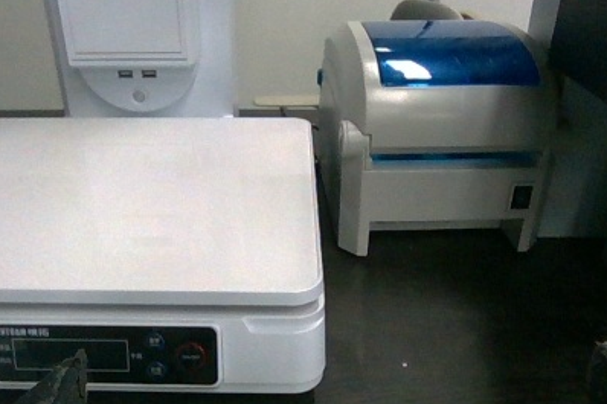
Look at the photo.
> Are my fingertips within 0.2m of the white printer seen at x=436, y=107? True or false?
False
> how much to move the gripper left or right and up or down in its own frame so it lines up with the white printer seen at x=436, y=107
Right 0.109m, then down 0.081m
